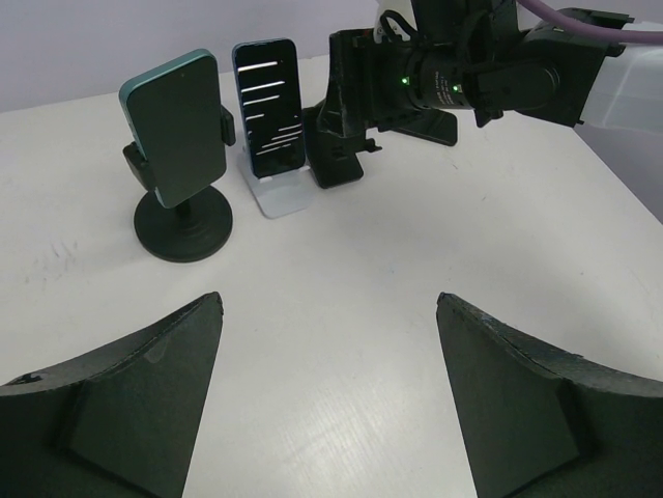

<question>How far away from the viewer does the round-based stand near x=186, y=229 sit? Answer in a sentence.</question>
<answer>From where the picture was taken, the round-based stand near x=186, y=229 is about 18.5 inches away.</answer>
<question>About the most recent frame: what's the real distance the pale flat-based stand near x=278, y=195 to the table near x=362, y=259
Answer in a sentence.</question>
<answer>The pale flat-based stand near x=278, y=195 and the table near x=362, y=259 are 5.5 inches apart.</answer>
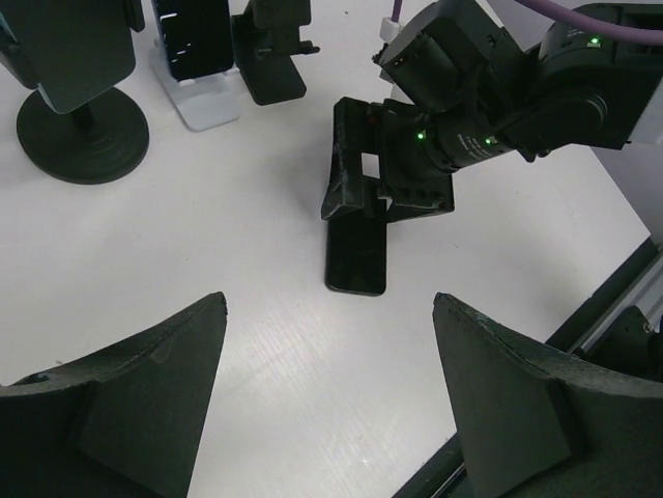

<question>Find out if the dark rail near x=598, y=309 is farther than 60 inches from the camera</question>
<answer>No</answer>
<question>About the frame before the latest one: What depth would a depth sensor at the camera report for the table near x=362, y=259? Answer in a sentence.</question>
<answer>As far as I can tell, the table near x=362, y=259 is 20.4 inches from the camera.</answer>
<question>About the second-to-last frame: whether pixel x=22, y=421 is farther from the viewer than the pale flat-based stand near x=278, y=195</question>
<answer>No</answer>
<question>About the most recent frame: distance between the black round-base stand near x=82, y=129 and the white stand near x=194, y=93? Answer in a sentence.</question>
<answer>In the real scene, the black round-base stand near x=82, y=129 and the white stand near x=194, y=93 are separated by 4.9 inches, point to point.</answer>
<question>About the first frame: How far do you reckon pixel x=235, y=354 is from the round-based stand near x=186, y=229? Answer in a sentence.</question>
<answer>As the crow flies, pixel x=235, y=354 to the round-based stand near x=186, y=229 is 6.1 inches.</answer>
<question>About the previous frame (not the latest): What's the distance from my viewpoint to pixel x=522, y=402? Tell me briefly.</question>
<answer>Looking through the camera, pixel x=522, y=402 is about 3.2 inches away.</answer>
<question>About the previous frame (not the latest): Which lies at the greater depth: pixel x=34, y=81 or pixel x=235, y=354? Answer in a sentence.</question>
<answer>Of pixel x=34, y=81 and pixel x=235, y=354, the one sitting further away is pixel x=34, y=81.</answer>
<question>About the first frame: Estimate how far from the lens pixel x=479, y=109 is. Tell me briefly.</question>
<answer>The z-distance from the camera to pixel x=479, y=109 is 13.3 inches.</answer>
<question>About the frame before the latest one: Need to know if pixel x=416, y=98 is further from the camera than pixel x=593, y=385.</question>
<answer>Yes</answer>
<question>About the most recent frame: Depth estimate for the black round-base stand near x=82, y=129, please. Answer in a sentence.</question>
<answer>The camera is separated from the black round-base stand near x=82, y=129 by 15.0 inches.</answer>
